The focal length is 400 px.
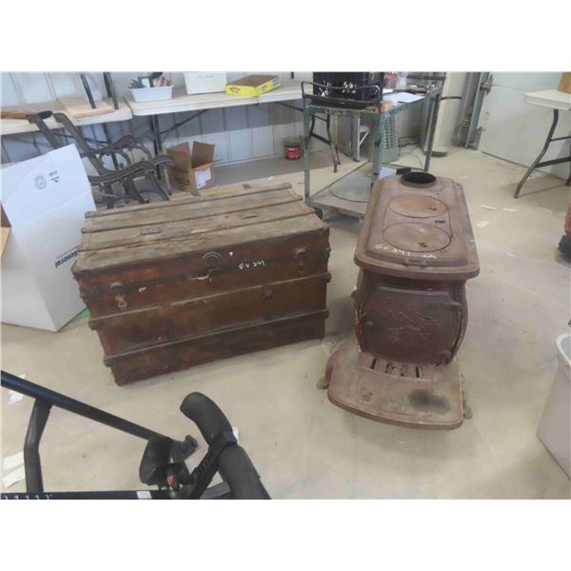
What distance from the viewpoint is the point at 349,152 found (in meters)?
4.24

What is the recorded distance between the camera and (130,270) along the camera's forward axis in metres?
1.52

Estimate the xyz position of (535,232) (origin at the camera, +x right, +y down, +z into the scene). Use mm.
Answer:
(1740, -368, 2787)

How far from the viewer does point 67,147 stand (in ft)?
6.39

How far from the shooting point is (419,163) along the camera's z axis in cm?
398

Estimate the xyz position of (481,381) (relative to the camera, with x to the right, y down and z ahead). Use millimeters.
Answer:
(846, 414, 1731)

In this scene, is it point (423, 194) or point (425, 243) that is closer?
point (425, 243)

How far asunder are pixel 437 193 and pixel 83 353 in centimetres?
180

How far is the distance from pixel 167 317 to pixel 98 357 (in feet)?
1.70

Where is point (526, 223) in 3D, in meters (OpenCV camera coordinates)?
(1.75, -0.45, 2.91)

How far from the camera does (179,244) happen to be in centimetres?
159

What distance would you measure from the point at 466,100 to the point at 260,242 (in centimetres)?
384

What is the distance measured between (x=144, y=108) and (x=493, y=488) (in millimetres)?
3100

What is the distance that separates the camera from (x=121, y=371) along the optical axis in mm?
1717

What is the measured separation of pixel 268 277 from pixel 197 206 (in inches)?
20.1

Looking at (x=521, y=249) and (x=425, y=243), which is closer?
(x=425, y=243)

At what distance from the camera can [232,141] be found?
13.4 ft

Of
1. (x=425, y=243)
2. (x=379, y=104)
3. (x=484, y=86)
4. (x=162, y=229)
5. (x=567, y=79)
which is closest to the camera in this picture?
(x=425, y=243)

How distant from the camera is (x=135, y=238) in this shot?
1637 millimetres

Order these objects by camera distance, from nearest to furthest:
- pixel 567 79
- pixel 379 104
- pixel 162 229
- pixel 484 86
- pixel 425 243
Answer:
pixel 425 243
pixel 162 229
pixel 379 104
pixel 567 79
pixel 484 86

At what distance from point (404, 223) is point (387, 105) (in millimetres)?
1171

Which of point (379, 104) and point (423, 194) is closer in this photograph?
point (423, 194)

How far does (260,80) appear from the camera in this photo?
341 centimetres
